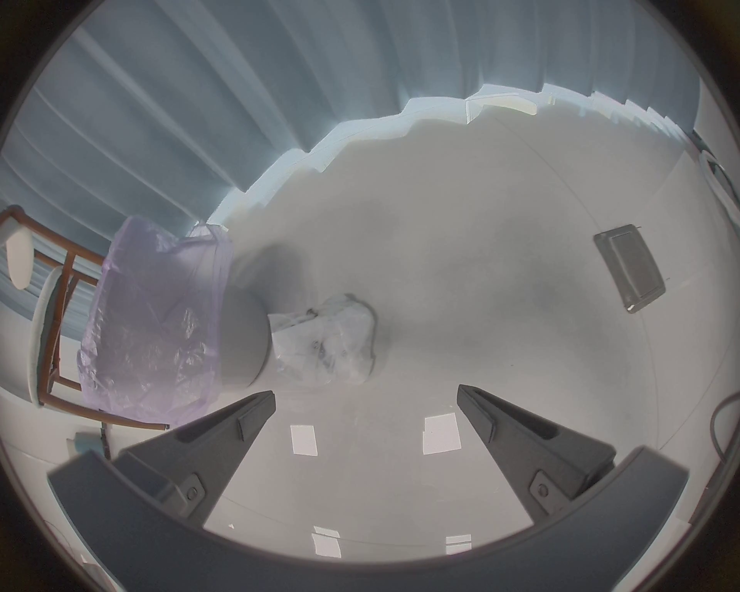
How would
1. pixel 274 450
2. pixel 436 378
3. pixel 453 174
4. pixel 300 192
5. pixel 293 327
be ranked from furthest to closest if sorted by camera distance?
pixel 300 192, pixel 453 174, pixel 274 450, pixel 436 378, pixel 293 327

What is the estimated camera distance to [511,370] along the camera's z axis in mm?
181

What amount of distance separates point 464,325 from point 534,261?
0.408 ft

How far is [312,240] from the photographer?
13.45 inches

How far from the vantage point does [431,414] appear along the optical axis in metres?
0.196

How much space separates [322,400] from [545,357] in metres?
0.277

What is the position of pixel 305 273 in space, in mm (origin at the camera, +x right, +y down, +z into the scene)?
(-107, -38, 323)

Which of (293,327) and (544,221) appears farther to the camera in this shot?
(544,221)

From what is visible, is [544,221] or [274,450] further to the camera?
[274,450]

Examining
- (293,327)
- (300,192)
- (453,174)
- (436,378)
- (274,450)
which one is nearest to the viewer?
(293,327)

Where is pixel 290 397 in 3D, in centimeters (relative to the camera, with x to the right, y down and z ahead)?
(-11.6, 14.8, 26.2)

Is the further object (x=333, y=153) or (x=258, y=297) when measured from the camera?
(x=333, y=153)

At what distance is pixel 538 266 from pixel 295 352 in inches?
11.58

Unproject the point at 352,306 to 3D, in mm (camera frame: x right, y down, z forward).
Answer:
(-21, 12, 238)

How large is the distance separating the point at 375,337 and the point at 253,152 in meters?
0.553

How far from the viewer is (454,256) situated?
243mm

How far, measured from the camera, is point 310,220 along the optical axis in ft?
1.192

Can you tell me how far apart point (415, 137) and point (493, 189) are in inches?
8.61

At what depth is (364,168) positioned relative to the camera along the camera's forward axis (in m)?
0.362

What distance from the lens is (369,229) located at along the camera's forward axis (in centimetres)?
30.4

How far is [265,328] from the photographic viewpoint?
0.997 feet

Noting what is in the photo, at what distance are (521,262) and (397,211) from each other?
191 millimetres

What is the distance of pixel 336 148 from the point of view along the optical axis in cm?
43.2
